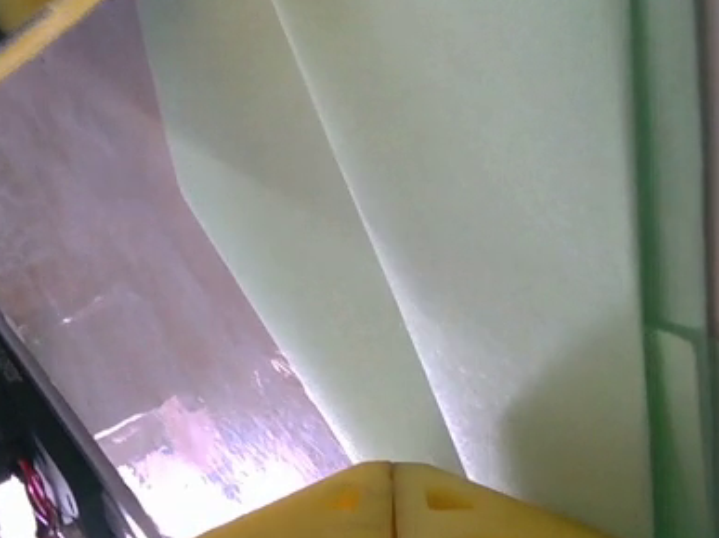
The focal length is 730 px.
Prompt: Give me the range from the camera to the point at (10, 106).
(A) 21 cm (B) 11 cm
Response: (A)

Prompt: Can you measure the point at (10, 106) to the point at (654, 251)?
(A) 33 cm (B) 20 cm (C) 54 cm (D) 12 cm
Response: (B)

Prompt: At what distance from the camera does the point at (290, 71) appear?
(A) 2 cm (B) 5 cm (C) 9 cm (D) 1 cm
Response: (C)

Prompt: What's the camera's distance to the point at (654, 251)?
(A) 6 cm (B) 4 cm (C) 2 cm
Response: (A)

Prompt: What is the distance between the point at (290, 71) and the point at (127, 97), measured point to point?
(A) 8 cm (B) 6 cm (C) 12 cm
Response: (B)

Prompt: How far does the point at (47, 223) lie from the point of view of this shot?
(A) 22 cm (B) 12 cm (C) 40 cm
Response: (A)

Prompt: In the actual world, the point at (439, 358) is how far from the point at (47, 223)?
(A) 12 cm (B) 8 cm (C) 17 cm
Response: (C)

